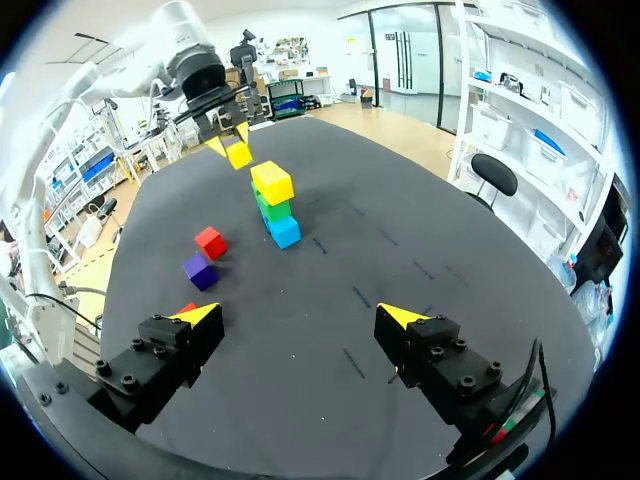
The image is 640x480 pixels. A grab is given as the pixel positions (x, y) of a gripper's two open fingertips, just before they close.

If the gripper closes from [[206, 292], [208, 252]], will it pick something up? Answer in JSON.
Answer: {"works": false, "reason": "blocked"}

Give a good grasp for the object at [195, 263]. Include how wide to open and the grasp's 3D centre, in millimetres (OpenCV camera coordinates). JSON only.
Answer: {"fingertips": [[188, 286], [218, 264]], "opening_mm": 52, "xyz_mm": [-133, 55, 247]}

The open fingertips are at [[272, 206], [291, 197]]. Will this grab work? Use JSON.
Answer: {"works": false, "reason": "too_narrow"}

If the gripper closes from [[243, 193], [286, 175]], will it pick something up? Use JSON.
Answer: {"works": true}

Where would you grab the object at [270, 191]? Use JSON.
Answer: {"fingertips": [[251, 210], [299, 182]]}

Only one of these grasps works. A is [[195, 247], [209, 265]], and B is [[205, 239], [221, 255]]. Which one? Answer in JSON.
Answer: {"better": "B", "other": "blocked"}

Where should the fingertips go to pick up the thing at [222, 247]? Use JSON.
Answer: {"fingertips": [[188, 256], [240, 237]]}

